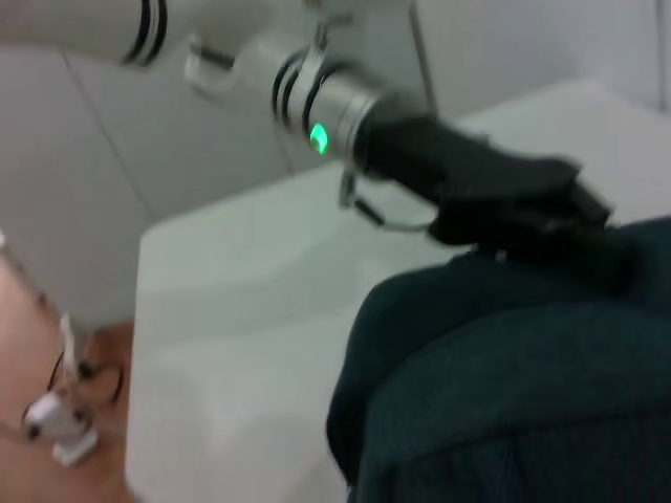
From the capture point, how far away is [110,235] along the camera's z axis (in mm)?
1475

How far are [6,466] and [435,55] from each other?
1.389 m

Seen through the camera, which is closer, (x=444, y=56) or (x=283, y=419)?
(x=283, y=419)

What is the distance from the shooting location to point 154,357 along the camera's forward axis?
0.559 meters

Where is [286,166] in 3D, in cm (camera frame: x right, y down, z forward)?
(-12.7, -20.0, 145.1)

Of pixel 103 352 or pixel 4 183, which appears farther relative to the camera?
pixel 103 352

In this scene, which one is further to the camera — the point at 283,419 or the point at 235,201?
the point at 235,201

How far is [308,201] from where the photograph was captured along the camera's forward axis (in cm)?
72.4

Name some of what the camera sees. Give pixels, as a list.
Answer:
- bag (523,398)

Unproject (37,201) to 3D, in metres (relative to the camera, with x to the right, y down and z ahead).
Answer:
(-0.663, -0.113, 1.392)

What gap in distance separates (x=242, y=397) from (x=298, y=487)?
0.327ft

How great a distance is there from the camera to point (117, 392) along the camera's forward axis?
159.9 cm

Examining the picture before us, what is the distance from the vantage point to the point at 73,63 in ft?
4.026

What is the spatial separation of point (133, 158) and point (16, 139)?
22.6 centimetres

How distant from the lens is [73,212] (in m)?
1.424

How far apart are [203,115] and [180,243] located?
2.265ft

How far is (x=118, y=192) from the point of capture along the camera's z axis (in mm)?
1413

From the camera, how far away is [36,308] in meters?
1.933
